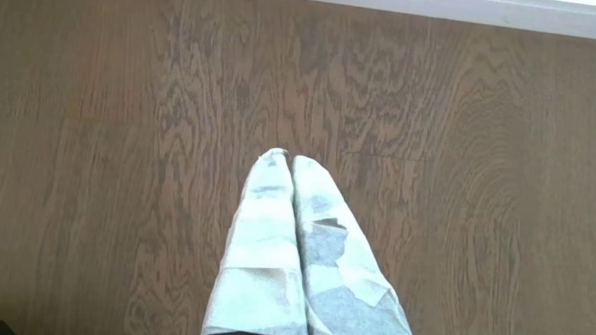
Q: Is the point at (555, 4) nearer the camera than the point at (199, 285), or is it the reverse?
A: point at (199, 285)
Q: How far apart, point to point, are the point at (555, 4) and the point at (199, 285) (inches)? Just the number.
A: 25.1
Q: Depth estimate for the point at (569, 18), please. Report lengths in inches. Just the number.
A: 30.6
Q: I'd like to know the distance between the point at (58, 99) and the point at (515, 47). Report lengths in inches. Just the number.
A: 26.9
Q: Depth check: which is nearer the camera, the point at (543, 161) or the point at (149, 299)?
A: point at (149, 299)
Q: How far does the point at (569, 18) sit from the point at (149, 299) (inches)? Just the number.
A: 28.5
Q: Which of the point at (58, 99) and the point at (515, 47) is at the front, depth-wise?
A: point at (58, 99)
